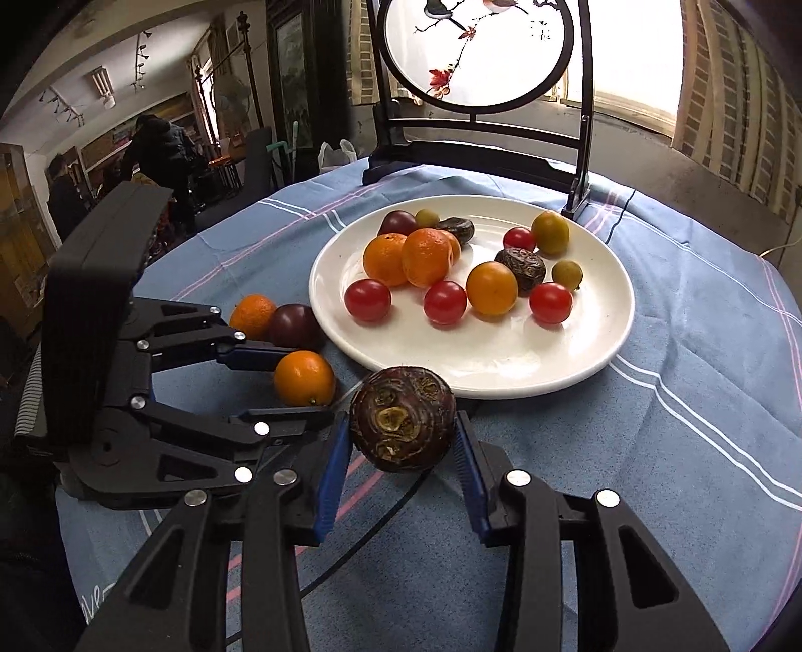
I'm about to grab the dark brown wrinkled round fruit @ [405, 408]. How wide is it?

39 millimetres.

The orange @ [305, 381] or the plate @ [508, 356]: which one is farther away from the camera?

The plate.

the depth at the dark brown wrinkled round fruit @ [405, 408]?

111 millimetres.

